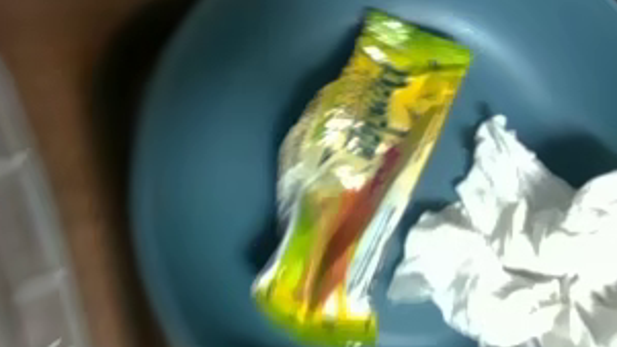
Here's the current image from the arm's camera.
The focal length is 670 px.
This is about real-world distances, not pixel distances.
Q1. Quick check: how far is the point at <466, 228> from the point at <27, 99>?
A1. 17.4 centimetres

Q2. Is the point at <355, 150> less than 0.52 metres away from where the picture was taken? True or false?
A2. true

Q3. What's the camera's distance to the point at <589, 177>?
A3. 26.3 centimetres

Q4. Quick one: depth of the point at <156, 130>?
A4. 22.2 centimetres

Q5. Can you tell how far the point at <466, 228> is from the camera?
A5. 24.9 centimetres

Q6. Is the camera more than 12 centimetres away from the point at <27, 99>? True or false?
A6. true

